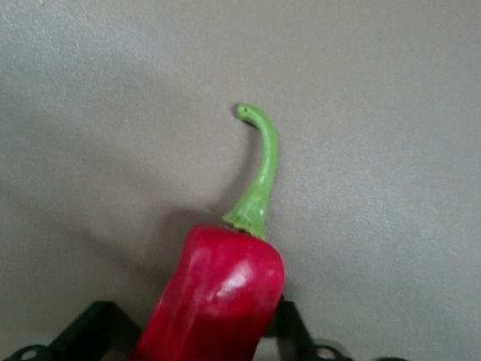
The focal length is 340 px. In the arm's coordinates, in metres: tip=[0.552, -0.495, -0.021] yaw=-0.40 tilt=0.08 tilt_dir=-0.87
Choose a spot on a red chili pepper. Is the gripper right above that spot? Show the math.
Red chili pepper: at (212, 315)
Where the gripper would land: (194, 324)
Error right in the image ~ 0.007 m
Error up in the image ~ 0.031 m
Image right, in the arm's axes = (cos(yaw), sin(yaw)) = (cos(-0.40), sin(-0.40)) = (0.921, -0.389)
Image up, in the arm's axes = (-sin(yaw), cos(yaw)) = (0.389, 0.921)
Move = error right * image right + error up * image up = 0.007 * (0.921, -0.389) + 0.031 * (0.389, 0.921) = (0.019, 0.026) m
Goal = tip + move = (0.552, -0.495) + (0.019, 0.026) = (0.571, -0.469) m
Distance to move = sqrt(0.019**2 + 0.026**2) = 0.032 m
Lined up (within 0.02 m)? 0.032 >= 0.02, so no
